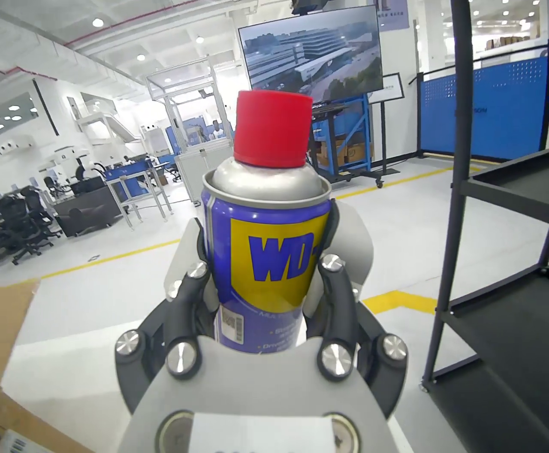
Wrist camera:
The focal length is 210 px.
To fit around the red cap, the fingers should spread 29 millimetres.
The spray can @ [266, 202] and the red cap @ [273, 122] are 30 millimetres apart.
